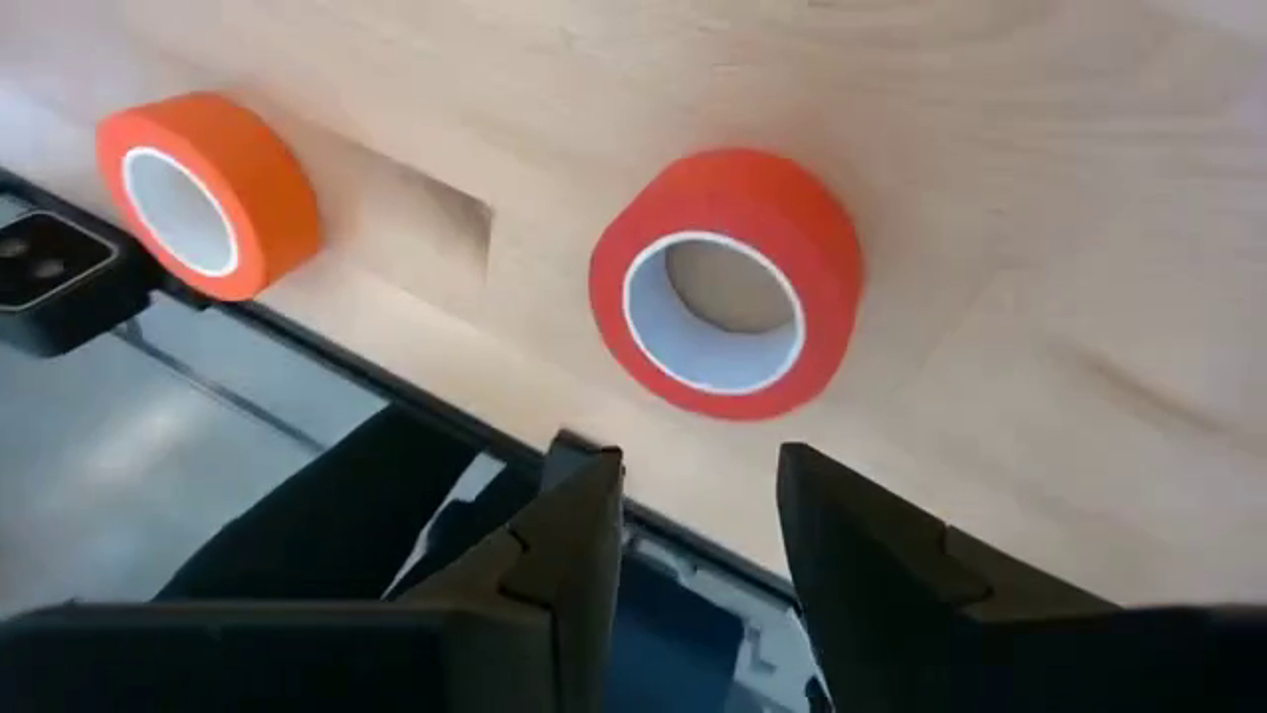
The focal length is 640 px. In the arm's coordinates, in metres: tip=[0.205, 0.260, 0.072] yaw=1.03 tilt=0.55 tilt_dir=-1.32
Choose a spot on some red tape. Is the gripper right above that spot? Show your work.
Red tape: pixel (723, 282)
Going straight down, the gripper lands at: (794, 258)
Gap right in the image: about -0.017 m
Gap up in the image: about -0.011 m
Image right, in the arm's axes = (cos(yaw), sin(yaw)) = (cos(1.03), sin(1.03)) = (0.515, 0.857)
Image up, in the arm's axes = (-sin(yaw), cos(yaw)) = (-0.857, 0.515)
Move = gap right * image right + gap up * image up = -0.017 * (0.515, 0.857) + (-0.011) * (-0.857, 0.515) = (0.001, -0.020) m
Target = tip + move = (0.205, 0.260) + (0.001, -0.020) = (0.206, 0.240) m
Length of the move = sqrt(0.001^2 + (-0.020)^2) = 0.02002 m
Lined up (within 0.02 m)? 0.02002 >= 0.02, so no
